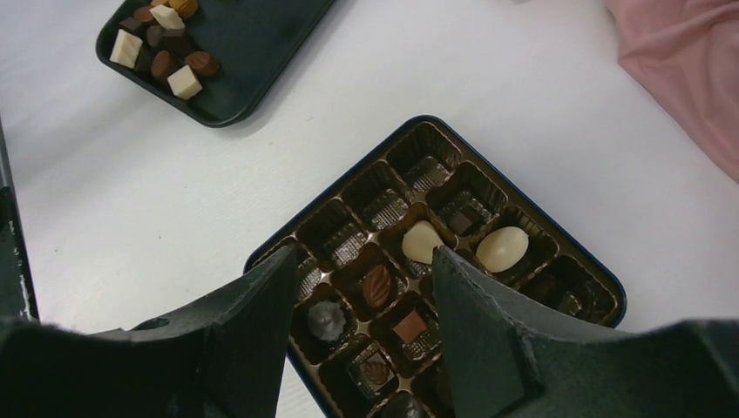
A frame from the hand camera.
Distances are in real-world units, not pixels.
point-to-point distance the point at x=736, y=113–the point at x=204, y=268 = 426 millimetres
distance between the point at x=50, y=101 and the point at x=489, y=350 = 575 millimetres
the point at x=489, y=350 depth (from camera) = 80 millimetres
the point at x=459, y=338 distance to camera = 105 millimetres
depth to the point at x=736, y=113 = 258 millimetres
